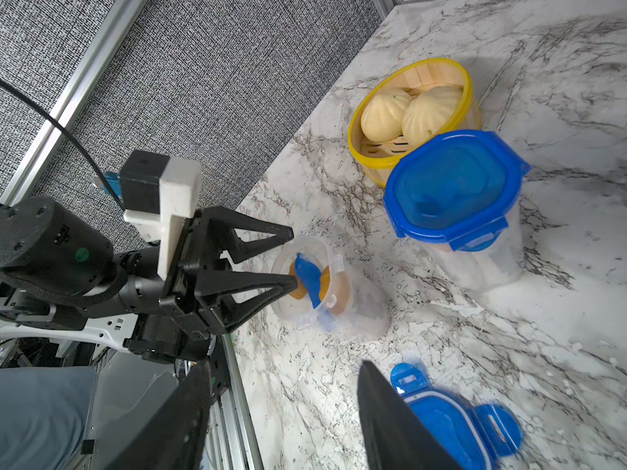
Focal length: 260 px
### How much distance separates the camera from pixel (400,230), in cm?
About 21.3cm.

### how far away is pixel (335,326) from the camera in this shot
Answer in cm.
About 26.2cm.

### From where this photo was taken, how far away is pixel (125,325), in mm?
About 384mm.

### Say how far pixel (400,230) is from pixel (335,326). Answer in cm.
About 10.9cm.

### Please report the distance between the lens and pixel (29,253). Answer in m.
About 0.155m.

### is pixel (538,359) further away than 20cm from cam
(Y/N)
Y.

